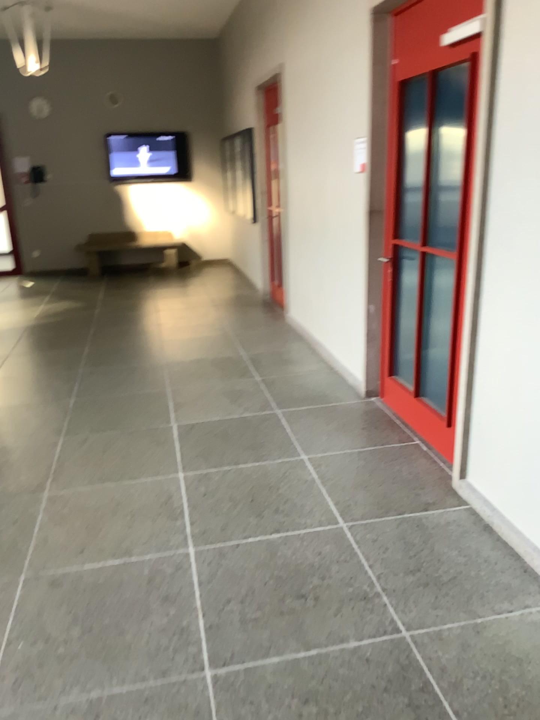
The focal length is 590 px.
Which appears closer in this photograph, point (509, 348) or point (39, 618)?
point (39, 618)

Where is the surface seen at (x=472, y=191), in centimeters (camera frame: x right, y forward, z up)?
(87, 256, 72)

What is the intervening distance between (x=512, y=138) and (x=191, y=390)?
2850mm

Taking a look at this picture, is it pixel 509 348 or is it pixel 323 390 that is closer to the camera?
pixel 509 348

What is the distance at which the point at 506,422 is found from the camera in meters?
2.48

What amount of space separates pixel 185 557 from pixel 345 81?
3156 mm

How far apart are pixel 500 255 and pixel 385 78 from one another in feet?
5.05

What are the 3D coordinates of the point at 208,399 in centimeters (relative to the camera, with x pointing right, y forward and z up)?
(-45, 425, -30)

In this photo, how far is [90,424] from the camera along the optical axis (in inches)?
154

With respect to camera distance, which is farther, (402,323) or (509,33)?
(402,323)

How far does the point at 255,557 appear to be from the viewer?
8.25ft

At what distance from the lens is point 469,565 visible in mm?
2404

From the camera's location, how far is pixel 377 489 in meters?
2.99

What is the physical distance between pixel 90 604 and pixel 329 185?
3.31 m

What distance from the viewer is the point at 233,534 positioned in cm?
267

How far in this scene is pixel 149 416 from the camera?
400 centimetres

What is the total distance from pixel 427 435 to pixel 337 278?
154 centimetres

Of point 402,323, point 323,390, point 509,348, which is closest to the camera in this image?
point 509,348

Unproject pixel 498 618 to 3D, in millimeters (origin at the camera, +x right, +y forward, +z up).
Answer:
(811, 2127, -933)

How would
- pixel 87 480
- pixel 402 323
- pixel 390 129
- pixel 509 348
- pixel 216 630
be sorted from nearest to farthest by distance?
pixel 216 630, pixel 509 348, pixel 87 480, pixel 390 129, pixel 402 323

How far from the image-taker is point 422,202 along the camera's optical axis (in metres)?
3.85

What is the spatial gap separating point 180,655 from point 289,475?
1.27m

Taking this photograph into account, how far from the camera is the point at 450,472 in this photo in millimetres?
3072
